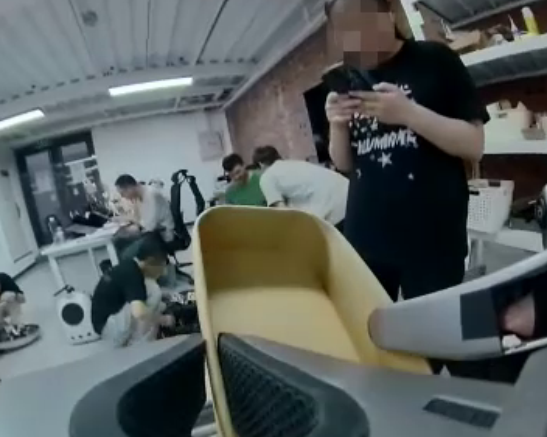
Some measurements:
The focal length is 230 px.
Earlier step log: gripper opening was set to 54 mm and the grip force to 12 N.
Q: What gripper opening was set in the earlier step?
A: 54 mm
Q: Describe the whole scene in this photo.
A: The photo shows a busy indoor workspace seen from a gripper, with a yellow open bin right in front of it. A person in a dark printed T-shirt stands close by holding a device in both hands, while several other people sit, crouch or lean over behind. The room has white walls, a brick section, a ridged ceiling with strip lights, and shelves on the right.
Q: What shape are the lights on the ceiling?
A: They are long, straight, narrow strips.
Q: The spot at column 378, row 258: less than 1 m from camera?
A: yes
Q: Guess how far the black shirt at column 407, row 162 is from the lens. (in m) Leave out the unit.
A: 0.59
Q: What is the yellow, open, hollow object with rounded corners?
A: A bin or tub
